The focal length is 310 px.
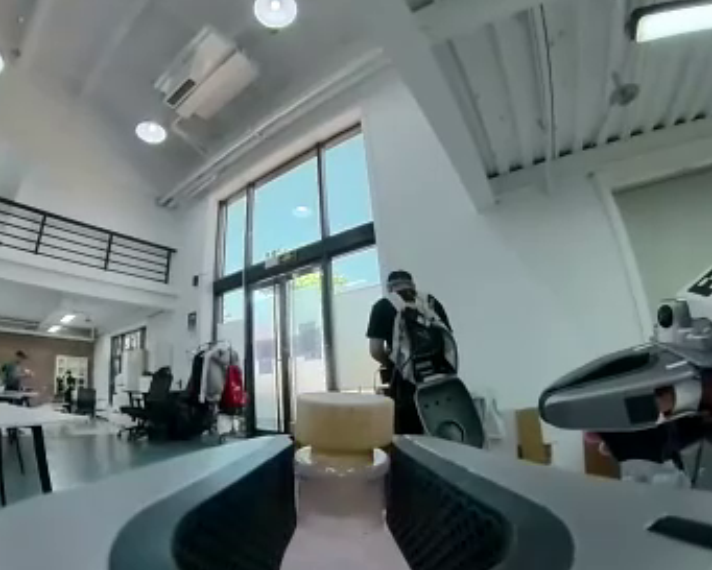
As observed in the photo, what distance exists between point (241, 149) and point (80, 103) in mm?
3461

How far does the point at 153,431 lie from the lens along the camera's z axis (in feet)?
13.55

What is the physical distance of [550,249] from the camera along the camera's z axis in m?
2.49

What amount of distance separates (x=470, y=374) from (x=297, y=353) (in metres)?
2.33

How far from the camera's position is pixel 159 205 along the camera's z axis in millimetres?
5816

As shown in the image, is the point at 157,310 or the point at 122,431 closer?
the point at 122,431

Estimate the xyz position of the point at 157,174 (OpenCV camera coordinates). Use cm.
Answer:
(-415.9, -233.9, 574.1)

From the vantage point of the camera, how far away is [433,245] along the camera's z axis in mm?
3050

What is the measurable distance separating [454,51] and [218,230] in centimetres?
523.2

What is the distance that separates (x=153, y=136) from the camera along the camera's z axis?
4.32m

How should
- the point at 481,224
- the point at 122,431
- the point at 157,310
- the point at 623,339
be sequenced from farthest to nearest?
the point at 157,310, the point at 122,431, the point at 481,224, the point at 623,339

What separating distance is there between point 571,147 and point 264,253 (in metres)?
4.23

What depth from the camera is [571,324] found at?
2299 mm

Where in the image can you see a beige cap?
(345, 422)

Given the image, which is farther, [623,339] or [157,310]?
[157,310]

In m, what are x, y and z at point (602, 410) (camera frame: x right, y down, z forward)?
(0.161, 0.082, 0.169)

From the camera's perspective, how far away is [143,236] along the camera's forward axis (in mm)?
5421

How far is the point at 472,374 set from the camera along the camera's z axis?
8.646 ft
